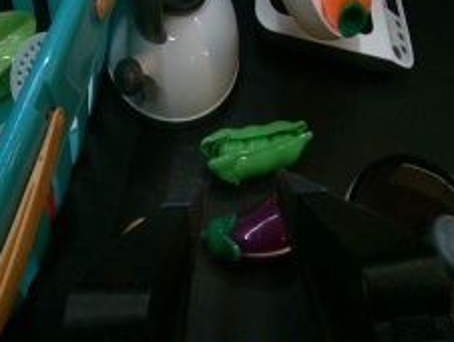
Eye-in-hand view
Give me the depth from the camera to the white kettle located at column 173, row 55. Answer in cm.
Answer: Roughly 24.7 cm.
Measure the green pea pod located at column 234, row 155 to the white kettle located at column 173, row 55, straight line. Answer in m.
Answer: Roughly 0.076 m.
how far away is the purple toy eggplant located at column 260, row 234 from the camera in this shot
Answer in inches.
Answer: Roughly 8.8 in.
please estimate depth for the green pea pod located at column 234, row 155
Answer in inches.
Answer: Roughly 9.9 in.
